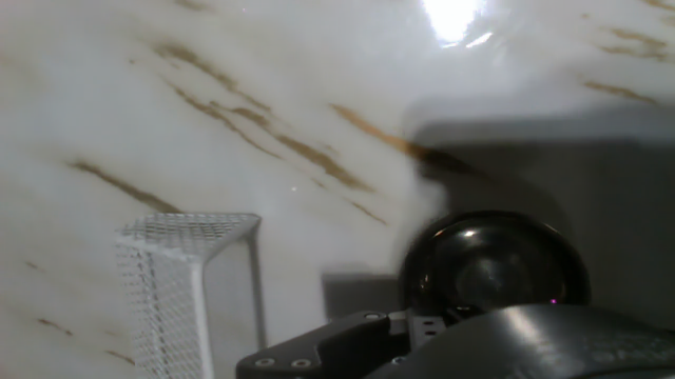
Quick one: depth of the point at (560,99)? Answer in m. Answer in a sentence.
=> The distance between the lens and the point at (560,99) is 0.194m.
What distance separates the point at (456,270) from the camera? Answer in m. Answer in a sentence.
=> From where the picture was taken, the point at (456,270) is about 0.200m away.
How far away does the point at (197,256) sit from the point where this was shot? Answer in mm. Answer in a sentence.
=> The camera is separated from the point at (197,256) by 177mm.
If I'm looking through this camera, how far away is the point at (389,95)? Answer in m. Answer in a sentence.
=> Looking through the camera, the point at (389,95) is about 0.206m away.
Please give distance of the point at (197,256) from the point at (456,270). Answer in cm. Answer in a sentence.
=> Taking depth into account, the point at (197,256) and the point at (456,270) are 10.4cm apart.
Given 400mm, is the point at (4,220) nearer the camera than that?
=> yep
